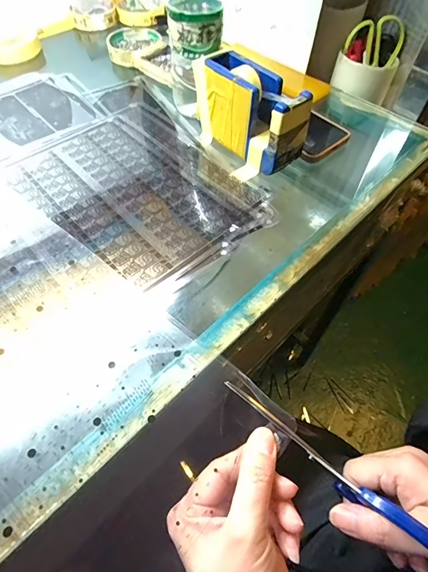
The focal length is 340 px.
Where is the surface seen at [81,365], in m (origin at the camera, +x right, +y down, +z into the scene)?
(-0.101, 0.060, 0.262)

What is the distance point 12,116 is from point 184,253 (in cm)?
32.9

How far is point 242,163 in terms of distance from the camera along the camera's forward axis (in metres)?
0.401

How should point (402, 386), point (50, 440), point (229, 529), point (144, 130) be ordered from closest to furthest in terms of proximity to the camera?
point (229, 529)
point (50, 440)
point (144, 130)
point (402, 386)

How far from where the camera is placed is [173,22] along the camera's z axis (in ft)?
1.231

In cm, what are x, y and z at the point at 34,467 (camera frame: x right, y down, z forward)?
(-11.6, 11.7, 22.3)

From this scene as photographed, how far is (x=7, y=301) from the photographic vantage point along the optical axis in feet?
0.950

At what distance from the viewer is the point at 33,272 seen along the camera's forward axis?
306 mm

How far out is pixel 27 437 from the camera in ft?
0.762

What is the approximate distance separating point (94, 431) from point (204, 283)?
144mm

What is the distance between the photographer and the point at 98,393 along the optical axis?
0.820ft

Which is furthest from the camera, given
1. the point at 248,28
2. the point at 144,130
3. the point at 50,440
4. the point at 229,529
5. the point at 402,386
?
the point at 402,386

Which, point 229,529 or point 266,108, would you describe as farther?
point 266,108

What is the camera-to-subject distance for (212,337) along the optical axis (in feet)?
0.924

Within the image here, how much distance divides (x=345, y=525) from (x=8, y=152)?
487mm

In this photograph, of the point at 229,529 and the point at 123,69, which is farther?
the point at 123,69

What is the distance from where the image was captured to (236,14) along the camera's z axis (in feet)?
1.776

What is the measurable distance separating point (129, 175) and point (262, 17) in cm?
35.0

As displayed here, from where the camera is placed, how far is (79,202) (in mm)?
359

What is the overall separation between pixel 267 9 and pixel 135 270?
45.9cm

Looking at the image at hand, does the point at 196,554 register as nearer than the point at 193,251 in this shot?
Yes

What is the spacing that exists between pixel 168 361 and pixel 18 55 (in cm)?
59.8

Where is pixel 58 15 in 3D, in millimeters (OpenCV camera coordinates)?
(-276, -480, 612)
